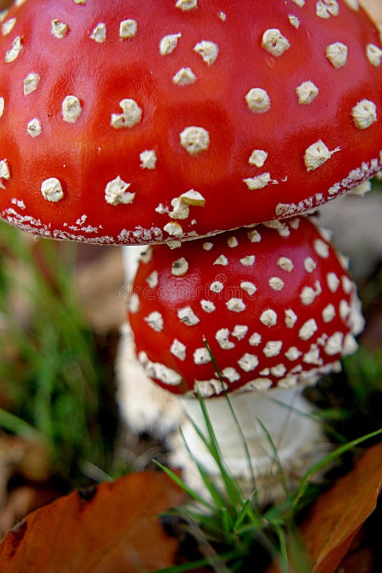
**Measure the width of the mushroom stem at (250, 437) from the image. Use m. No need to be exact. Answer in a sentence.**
It's about 0.03 m across.

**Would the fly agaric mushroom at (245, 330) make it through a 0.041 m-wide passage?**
no

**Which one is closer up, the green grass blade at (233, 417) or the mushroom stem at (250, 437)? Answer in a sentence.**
The green grass blade is closer.

